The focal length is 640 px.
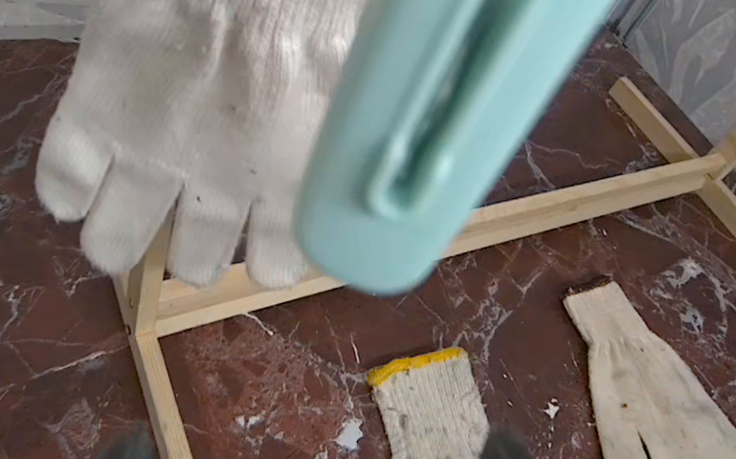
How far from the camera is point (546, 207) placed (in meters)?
0.562

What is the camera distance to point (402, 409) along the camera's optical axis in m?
0.453

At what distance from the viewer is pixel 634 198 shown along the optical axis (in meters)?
0.647

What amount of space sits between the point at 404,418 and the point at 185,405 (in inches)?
5.54

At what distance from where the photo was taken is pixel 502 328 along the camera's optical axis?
53.1 centimetres

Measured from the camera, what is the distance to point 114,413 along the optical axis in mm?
393

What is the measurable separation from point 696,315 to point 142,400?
0.476m

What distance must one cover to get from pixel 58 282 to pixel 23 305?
0.98 inches

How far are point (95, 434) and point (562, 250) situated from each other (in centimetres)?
40.6

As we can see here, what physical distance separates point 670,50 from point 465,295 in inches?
22.32

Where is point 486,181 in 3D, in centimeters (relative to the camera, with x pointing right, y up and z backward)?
(1.4, 0.6, -8.1)

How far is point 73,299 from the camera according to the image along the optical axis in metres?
0.418

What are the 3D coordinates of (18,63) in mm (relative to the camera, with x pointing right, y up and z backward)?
(-292, 129, -500)

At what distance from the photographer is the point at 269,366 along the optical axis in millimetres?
445

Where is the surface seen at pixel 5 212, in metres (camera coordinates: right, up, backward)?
(-0.252, 0.011, -0.431)

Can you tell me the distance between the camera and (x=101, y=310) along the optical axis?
0.423 meters

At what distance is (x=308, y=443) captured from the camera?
42.8cm
